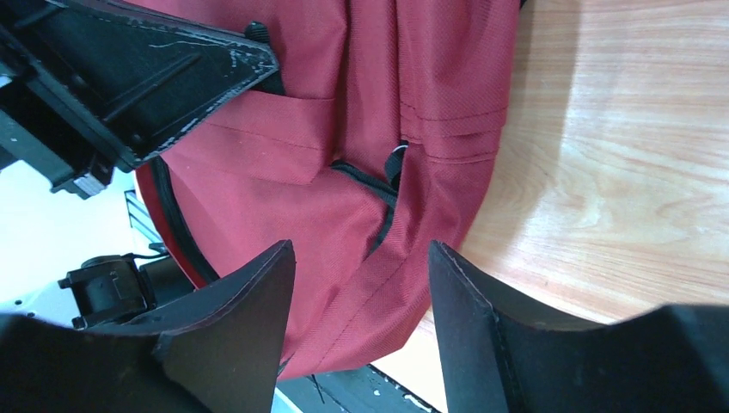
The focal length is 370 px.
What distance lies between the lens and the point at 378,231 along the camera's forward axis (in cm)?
20.1

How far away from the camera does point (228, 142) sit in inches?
8.25

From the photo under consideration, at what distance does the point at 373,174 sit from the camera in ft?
0.635

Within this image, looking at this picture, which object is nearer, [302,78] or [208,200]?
[302,78]

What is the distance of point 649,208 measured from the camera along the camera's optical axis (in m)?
0.149

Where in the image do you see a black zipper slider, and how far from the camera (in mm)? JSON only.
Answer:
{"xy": [398, 158], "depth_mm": 181}

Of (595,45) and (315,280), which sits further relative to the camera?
(315,280)

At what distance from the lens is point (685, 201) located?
0.141 m

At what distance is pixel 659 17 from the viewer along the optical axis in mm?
135

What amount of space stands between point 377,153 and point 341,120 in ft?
0.081

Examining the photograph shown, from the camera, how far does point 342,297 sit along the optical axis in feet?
0.660

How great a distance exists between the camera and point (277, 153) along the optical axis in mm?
194

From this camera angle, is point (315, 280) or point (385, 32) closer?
point (385, 32)

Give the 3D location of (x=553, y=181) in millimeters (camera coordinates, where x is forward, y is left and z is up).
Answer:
(173, -91, 11)

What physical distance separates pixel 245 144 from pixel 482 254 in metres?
0.146

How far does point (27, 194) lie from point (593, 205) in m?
0.784

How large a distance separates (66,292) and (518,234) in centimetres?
45.8

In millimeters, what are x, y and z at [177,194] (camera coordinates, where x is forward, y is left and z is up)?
(335, 167, 9)
